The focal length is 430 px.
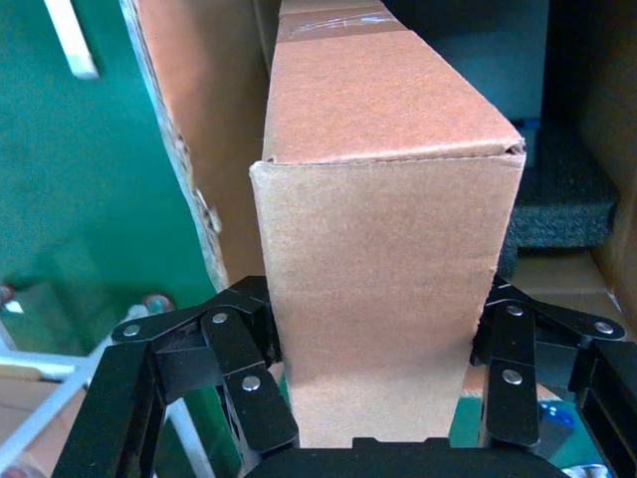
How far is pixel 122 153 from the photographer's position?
3.593ft

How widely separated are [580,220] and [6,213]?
1495 millimetres

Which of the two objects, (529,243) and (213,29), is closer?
(213,29)

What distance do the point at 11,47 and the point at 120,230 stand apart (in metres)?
0.490

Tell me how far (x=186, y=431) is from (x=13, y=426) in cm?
60.6

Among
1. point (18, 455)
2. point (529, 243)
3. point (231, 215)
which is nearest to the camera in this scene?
point (231, 215)

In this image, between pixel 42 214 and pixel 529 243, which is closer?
pixel 529 243

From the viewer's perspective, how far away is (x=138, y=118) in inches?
40.32

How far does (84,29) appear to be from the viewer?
0.932 metres

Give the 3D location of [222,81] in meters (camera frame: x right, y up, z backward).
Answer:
(-0.058, 0.096, -0.268)

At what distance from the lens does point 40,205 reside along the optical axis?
1.266 meters

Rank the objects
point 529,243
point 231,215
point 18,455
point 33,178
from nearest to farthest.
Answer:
point 231,215 → point 529,243 → point 18,455 → point 33,178

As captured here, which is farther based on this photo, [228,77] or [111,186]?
[111,186]

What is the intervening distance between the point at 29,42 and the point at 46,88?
3.86 inches

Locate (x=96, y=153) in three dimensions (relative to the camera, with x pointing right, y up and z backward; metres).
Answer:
(-0.555, 0.213, -1.114)

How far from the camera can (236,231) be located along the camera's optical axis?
0.874 feet

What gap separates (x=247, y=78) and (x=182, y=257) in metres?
1.014

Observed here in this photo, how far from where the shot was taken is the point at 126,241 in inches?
50.12

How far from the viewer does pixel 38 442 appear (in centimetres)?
91.5

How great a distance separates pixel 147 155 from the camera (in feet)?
3.542

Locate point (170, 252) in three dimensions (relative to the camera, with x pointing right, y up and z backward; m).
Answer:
(-0.419, -0.039, -1.257)

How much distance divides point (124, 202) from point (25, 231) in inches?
15.99

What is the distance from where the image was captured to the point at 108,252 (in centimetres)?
131.8
